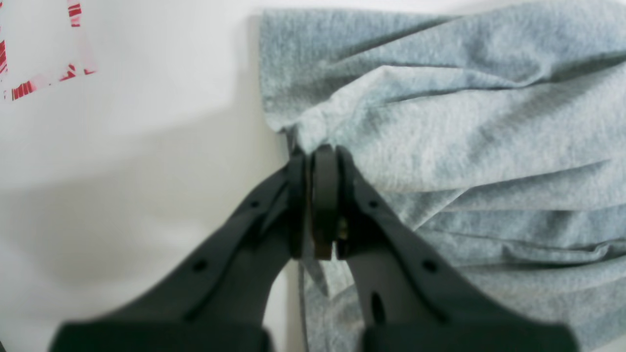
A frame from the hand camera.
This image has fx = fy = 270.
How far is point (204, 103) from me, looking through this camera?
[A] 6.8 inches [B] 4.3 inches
A
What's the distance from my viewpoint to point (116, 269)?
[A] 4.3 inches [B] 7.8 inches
B
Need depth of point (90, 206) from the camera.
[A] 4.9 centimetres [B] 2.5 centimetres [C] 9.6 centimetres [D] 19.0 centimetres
D
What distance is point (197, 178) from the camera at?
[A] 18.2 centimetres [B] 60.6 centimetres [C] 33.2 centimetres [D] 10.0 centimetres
A
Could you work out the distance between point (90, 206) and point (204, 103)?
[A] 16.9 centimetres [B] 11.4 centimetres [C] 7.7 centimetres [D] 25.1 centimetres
B
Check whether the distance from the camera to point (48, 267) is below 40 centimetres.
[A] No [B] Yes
B
